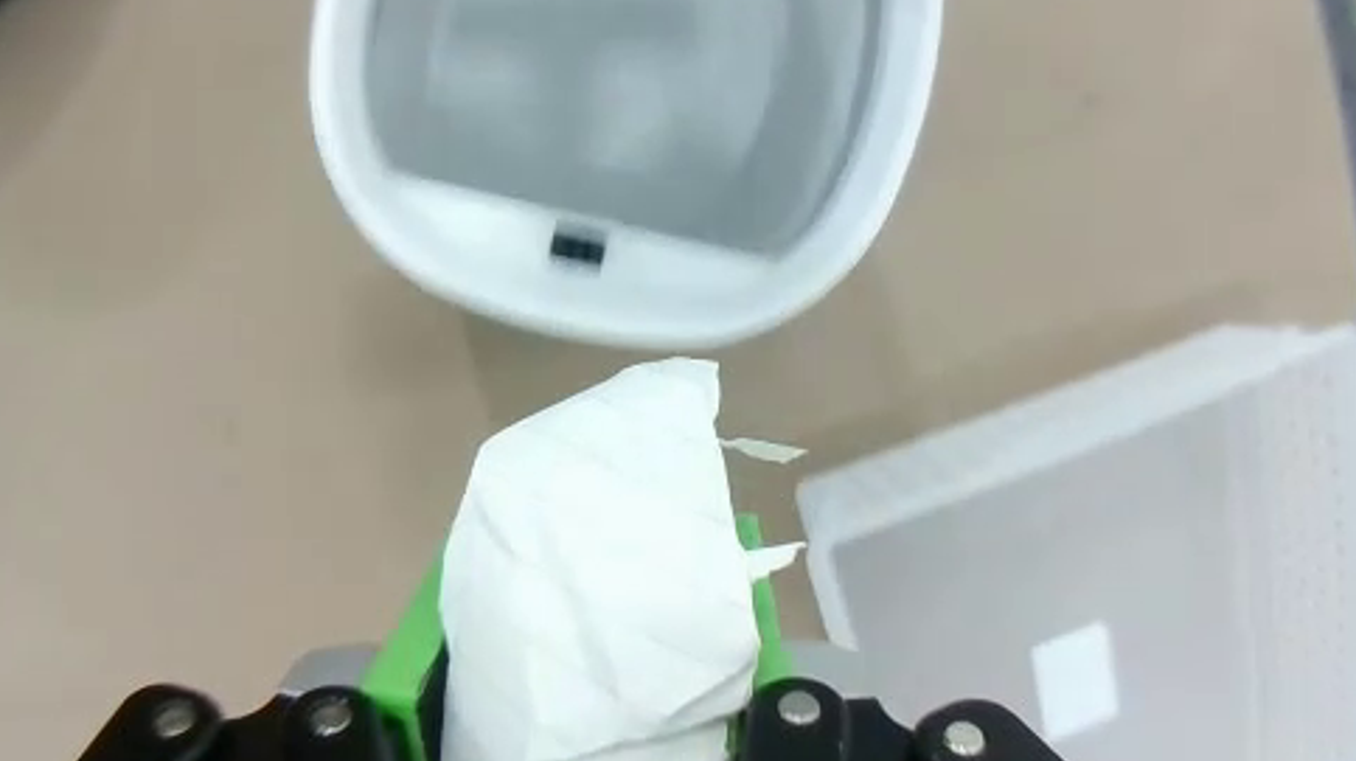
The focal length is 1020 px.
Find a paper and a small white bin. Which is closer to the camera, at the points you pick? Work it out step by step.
Paper: pixel (599, 574), depth ~ 12.2 cm
Small white bin: pixel (1130, 554), depth ~ 39.1 cm
Compare the depths: 12.2 < 39.1
Closer: paper
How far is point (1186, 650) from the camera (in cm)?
40.3
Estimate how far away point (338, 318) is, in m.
0.341
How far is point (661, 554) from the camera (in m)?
0.124
